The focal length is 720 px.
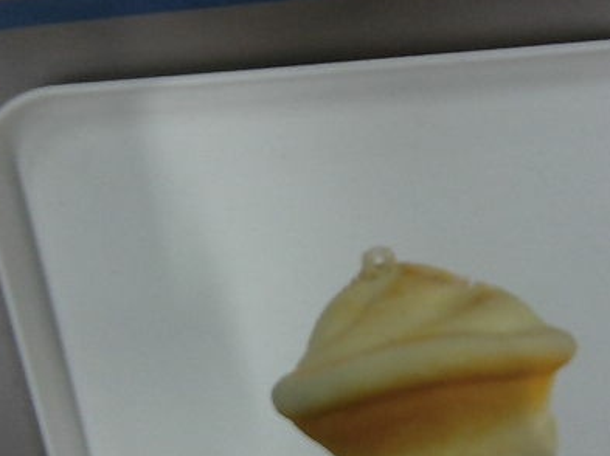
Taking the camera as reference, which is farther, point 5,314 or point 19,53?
point 5,314

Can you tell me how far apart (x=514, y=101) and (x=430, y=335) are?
16.3 cm

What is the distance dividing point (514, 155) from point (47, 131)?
171 mm

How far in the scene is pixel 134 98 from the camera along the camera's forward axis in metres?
0.266

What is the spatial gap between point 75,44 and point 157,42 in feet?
0.093

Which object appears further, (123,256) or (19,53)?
(123,256)

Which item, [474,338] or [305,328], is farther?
[305,328]

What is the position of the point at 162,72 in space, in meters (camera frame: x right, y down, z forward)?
(-0.051, -0.056, 0.265)

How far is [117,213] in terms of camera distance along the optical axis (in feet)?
0.918

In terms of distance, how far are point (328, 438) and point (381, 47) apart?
17.1 centimetres

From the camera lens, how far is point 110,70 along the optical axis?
10.45 inches

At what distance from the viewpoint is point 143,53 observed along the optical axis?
263 mm

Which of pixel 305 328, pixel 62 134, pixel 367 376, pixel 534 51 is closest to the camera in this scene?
pixel 367 376

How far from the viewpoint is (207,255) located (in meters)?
0.283

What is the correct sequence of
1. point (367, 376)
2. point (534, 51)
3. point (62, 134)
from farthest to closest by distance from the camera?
point (62, 134)
point (534, 51)
point (367, 376)

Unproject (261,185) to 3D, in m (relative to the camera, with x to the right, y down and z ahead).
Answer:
(-0.016, -0.016, 0.274)

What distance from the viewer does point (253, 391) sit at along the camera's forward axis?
11.84 inches

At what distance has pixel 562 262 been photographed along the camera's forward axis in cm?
27.8

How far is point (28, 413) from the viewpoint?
1.015 feet

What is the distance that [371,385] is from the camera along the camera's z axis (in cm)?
11.8

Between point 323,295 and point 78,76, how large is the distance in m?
0.121

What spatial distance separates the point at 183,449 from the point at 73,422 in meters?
0.046

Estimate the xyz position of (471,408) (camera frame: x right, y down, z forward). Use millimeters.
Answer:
(27, 30, 117)
